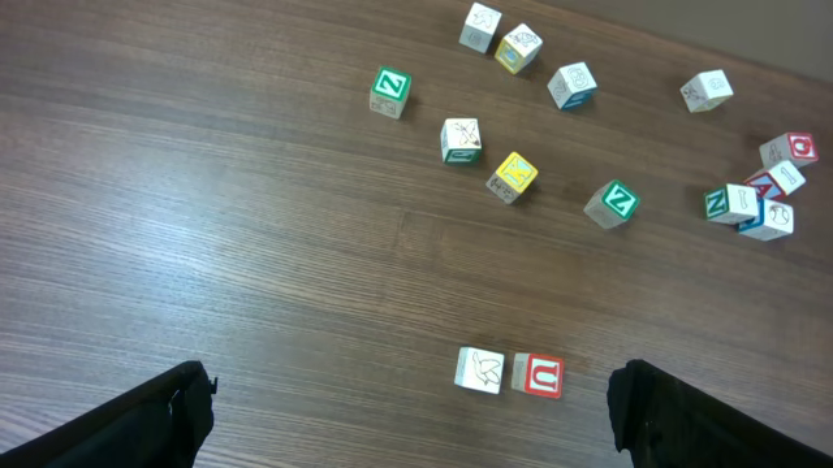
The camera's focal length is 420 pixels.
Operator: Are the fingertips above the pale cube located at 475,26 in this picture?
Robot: No.
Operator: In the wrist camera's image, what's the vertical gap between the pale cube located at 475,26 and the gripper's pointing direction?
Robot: A correction of 0.075 meters up.
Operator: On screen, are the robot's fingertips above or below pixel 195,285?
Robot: The robot's fingertips appear below pixel 195,285 in the photo.
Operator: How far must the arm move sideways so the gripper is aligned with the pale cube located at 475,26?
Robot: Around 0.058 meters to the right.
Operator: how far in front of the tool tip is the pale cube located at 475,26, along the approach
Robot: Looks like 0.393 meters.
